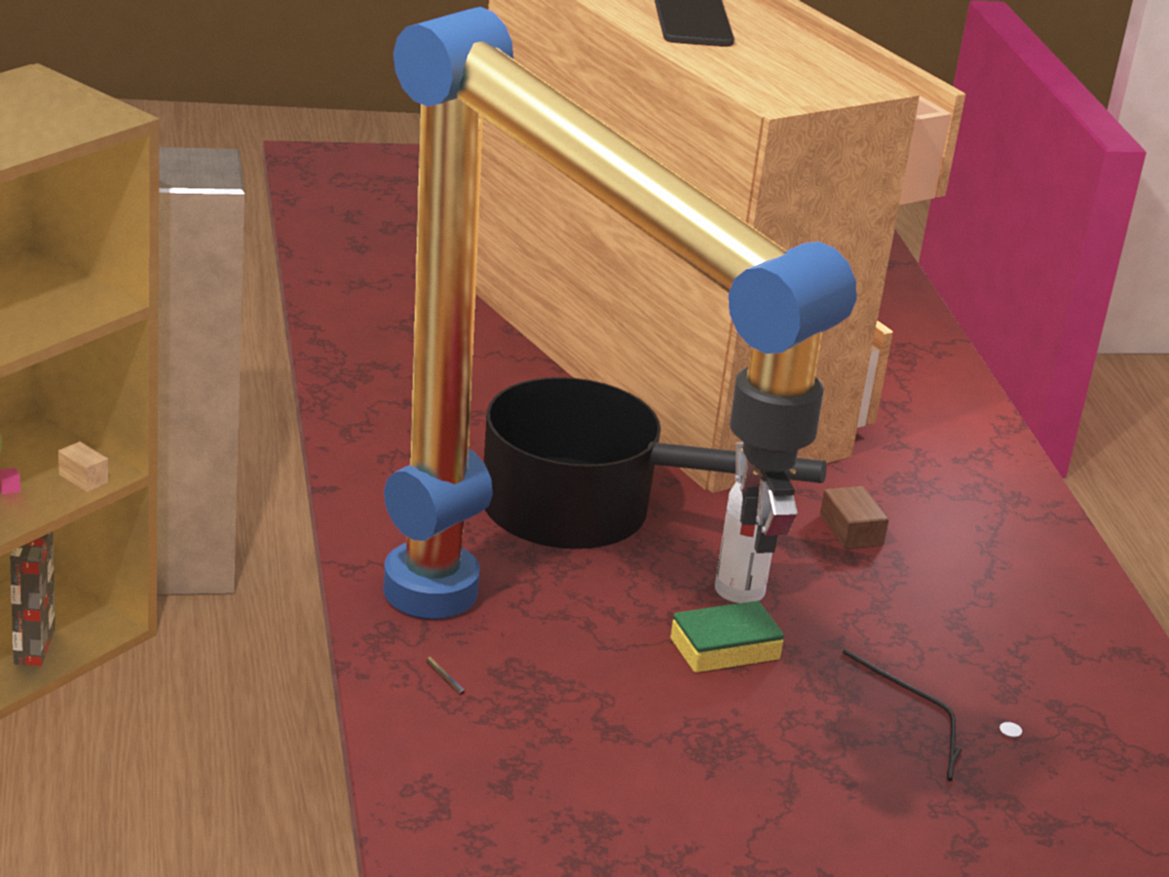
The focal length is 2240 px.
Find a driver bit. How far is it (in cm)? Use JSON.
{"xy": [445, 675], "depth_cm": 194.5}
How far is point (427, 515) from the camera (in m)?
1.966
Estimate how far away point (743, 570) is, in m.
2.078
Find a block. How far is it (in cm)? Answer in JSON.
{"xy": [853, 516], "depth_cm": 218.8}
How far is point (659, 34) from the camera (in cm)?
222.2
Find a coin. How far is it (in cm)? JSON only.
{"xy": [1010, 730], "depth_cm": 196.5}
